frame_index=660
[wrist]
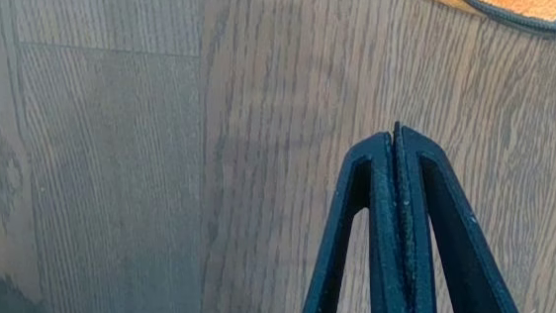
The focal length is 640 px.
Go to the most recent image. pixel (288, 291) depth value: 50.2 centimetres
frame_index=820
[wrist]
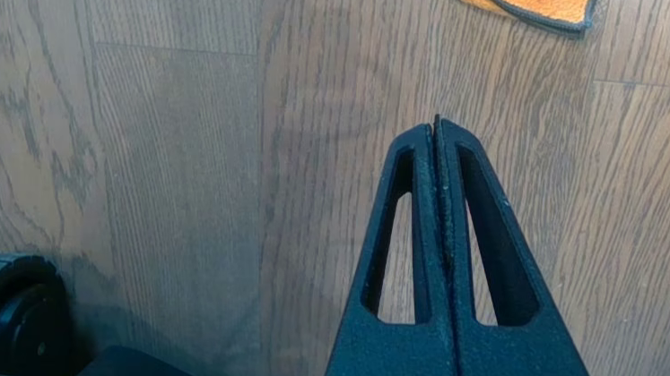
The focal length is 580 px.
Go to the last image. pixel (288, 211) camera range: 49.3 centimetres
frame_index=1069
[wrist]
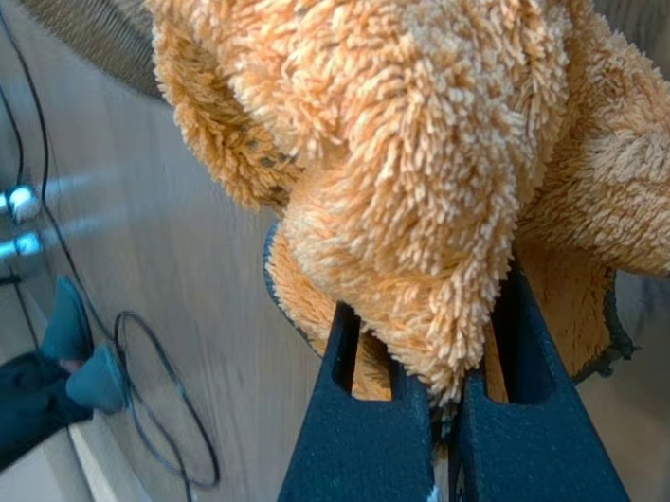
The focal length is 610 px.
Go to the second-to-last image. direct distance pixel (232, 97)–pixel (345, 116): 8.9 centimetres
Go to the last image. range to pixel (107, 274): 89.2 centimetres
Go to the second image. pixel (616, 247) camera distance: 46.7 centimetres
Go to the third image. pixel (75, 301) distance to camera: 116.2 centimetres
